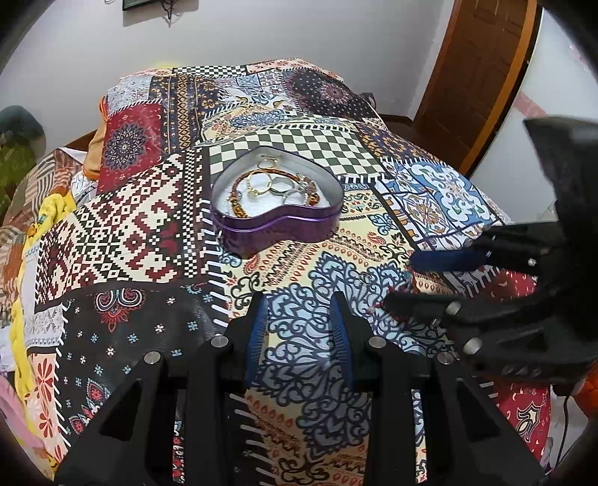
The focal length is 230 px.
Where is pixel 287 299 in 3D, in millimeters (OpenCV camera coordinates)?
(-8, 37, 142)

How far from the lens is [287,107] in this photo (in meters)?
0.504

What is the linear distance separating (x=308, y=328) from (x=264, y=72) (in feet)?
2.431

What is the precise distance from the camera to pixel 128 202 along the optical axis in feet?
0.567

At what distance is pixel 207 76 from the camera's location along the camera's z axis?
1.733 feet

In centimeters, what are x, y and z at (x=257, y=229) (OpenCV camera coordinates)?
(-2.8, -0.7, 14.9)

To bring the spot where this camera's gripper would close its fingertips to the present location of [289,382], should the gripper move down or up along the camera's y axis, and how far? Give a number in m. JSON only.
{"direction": "down", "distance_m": 0.043}

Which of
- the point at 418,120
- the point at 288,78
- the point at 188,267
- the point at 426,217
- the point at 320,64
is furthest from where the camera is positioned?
the point at 418,120

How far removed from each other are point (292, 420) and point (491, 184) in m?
1.325

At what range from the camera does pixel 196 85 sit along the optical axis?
43.6cm

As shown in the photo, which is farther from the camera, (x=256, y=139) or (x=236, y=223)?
(x=256, y=139)

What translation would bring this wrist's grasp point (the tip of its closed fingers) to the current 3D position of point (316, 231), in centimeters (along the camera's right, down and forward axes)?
(1.3, -4.2, 4.0)

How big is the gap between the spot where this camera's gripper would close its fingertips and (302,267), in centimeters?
3.3

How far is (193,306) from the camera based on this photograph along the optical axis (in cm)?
13.7

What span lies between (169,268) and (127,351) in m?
0.074

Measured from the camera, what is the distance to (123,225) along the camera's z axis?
0.533 ft

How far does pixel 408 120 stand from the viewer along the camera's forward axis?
6.091 ft

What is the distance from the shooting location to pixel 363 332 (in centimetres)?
8.7

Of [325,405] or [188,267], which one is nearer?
[325,405]

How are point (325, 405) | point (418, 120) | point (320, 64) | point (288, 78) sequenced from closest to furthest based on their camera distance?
point (325, 405), point (288, 78), point (320, 64), point (418, 120)

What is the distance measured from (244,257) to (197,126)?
406 mm

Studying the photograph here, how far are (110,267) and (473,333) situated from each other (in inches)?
9.50

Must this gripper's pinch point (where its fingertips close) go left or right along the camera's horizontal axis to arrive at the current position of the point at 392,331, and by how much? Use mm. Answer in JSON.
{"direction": "right", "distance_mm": 60}

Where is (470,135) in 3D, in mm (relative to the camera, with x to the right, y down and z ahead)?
(1333, -823, 1284)

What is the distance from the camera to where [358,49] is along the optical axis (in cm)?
116.1

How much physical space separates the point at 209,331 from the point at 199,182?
0.144 m
